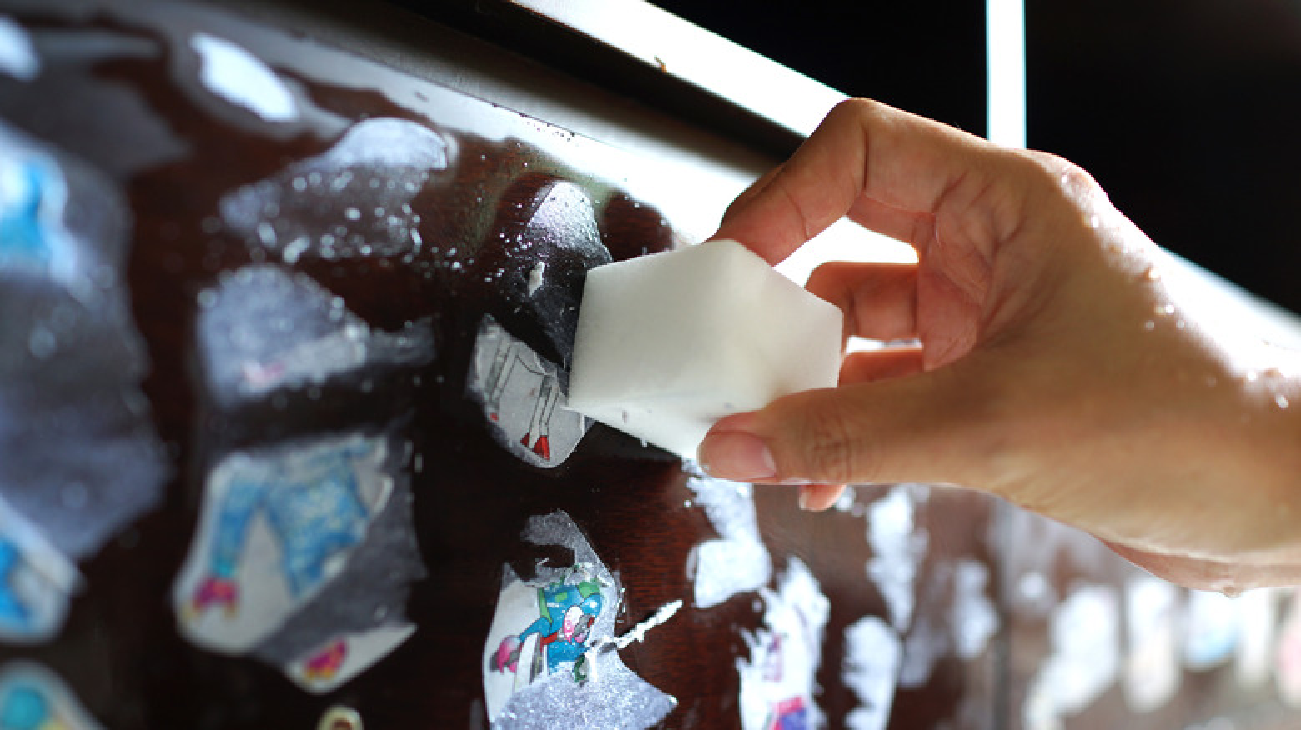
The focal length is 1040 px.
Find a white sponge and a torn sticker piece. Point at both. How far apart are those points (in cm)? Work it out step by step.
White sponge: at (696, 344), depth ≈ 21.0 cm
Torn sticker piece: at (302, 557), depth ≈ 19.3 cm
Offset in the image plane ≈ 8.4 cm
Depth offset = 21.0 − 19.3 = 1.7 cm
Total distance = √(offset in the image plane² + depth offset²) = √(8.4² + 1.7²) = 8.6 cm
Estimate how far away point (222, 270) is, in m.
0.185
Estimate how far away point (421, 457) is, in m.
0.212
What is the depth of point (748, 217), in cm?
25.7
